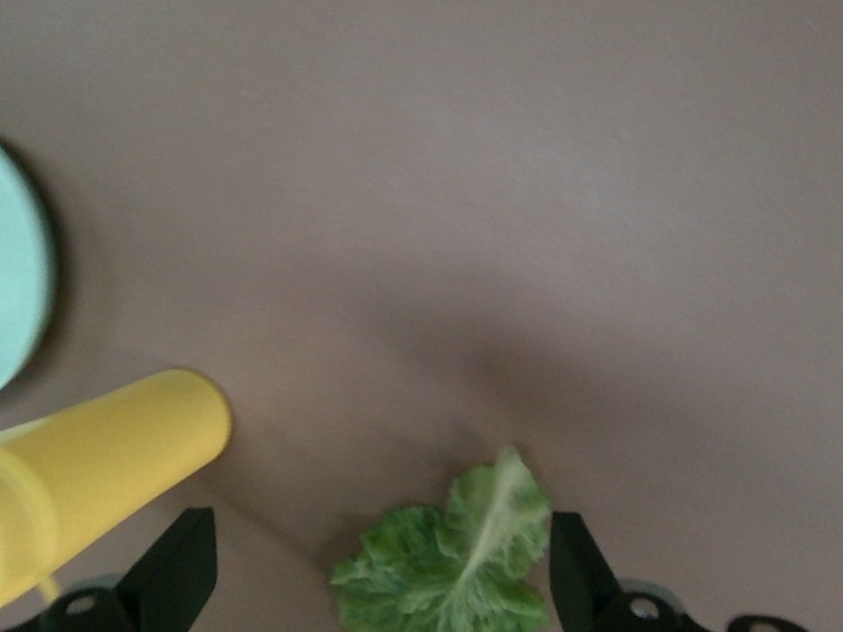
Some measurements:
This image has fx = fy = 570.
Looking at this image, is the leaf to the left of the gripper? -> no
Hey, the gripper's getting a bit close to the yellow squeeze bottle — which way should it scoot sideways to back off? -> right
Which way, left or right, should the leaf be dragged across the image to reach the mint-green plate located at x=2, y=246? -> left
